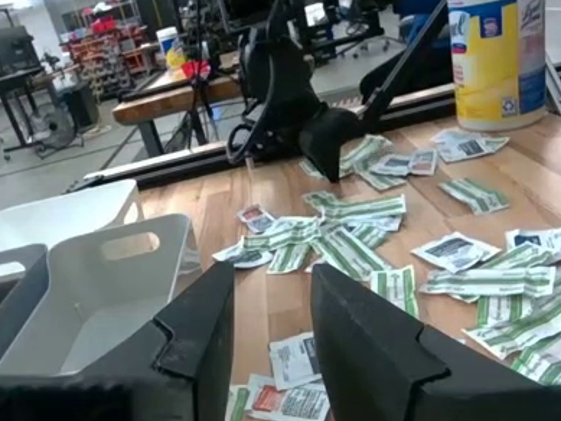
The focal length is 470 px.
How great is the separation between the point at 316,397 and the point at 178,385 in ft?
0.902

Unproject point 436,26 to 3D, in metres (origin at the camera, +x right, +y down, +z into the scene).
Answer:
(0.226, -0.269, 0.706)

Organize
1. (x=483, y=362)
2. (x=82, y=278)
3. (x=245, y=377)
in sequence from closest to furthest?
1. (x=483, y=362)
2. (x=245, y=377)
3. (x=82, y=278)

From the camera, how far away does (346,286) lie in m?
0.093

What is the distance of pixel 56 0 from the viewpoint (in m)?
4.653

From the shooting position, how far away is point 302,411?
0.979 ft

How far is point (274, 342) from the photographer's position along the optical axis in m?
0.368

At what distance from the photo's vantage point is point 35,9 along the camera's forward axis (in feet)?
15.159

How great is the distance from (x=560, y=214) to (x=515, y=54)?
11.02 inches

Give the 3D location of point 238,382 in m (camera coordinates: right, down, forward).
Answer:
(-0.031, 0.125, 0.337)

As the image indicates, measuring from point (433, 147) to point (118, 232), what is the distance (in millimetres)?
443

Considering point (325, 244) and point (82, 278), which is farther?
point (325, 244)

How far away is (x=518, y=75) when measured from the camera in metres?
0.638

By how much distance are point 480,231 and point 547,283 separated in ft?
0.315

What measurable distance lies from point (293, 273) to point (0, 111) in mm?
5862

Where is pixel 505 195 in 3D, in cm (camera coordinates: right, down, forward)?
(22.8, -1.5, 49.8)

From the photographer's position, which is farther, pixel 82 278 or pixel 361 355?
pixel 82 278

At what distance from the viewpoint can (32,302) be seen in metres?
0.380

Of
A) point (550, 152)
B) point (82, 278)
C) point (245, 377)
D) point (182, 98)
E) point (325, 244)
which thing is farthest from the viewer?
point (182, 98)

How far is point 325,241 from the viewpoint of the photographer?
0.491 meters

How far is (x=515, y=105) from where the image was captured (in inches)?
25.73

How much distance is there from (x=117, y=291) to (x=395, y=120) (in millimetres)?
536

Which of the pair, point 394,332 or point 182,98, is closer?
point 394,332
